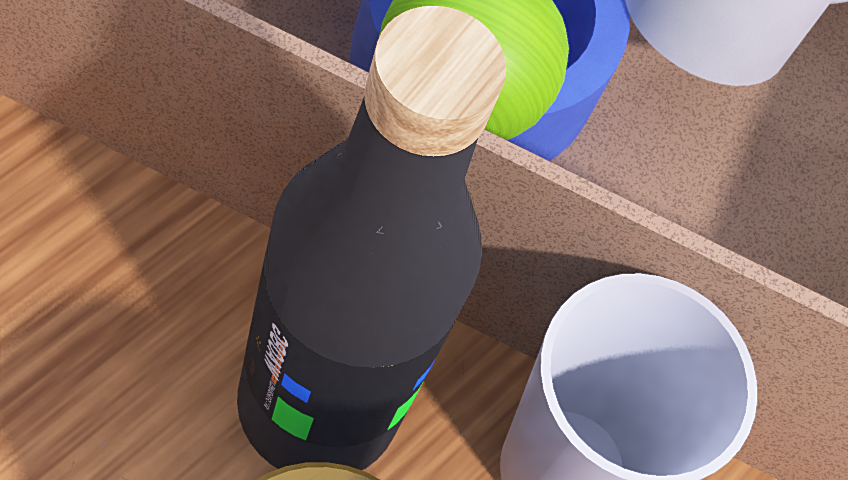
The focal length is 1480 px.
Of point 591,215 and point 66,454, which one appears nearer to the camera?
point 591,215

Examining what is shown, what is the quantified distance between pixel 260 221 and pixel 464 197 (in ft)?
0.624

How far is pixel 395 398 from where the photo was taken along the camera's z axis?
1.502 feet

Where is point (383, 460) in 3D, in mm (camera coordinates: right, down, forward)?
(-15, 79, 532)

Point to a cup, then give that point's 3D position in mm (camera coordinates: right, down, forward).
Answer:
(633,388), at (74, 52, 520)

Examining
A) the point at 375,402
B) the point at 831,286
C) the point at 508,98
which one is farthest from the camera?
the point at 831,286

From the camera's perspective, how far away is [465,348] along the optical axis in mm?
557

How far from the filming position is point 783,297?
45.3 centimetres

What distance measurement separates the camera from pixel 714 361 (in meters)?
0.477

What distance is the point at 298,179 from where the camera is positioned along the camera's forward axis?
407mm

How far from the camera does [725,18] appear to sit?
54.0 centimetres

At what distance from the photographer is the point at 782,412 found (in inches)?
20.19

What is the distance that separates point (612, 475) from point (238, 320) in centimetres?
16.8

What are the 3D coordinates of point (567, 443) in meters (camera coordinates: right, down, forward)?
(0.043, 0.061, 0.444)

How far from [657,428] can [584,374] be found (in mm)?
32

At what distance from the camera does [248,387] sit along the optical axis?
1.625 feet

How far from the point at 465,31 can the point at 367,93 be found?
27 millimetres

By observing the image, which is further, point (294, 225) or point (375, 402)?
point (375, 402)
